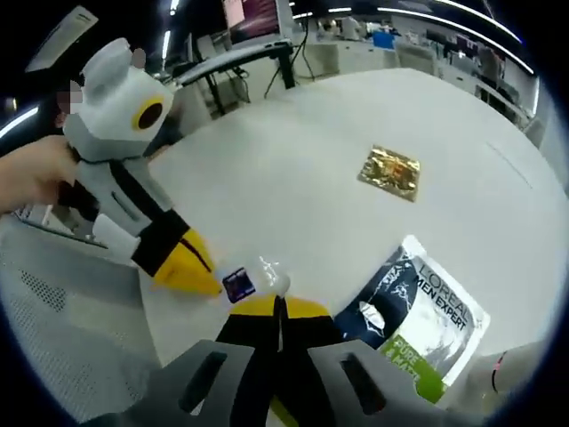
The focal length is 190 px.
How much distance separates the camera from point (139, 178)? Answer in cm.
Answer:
Maybe 12 centimeters.
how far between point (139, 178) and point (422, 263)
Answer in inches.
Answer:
approx 9 inches
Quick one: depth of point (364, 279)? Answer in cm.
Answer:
12 centimeters or so.
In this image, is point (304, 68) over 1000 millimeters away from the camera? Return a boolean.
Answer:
true
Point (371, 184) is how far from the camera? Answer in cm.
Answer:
17 centimeters, roughly.
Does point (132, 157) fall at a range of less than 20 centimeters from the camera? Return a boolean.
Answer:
true
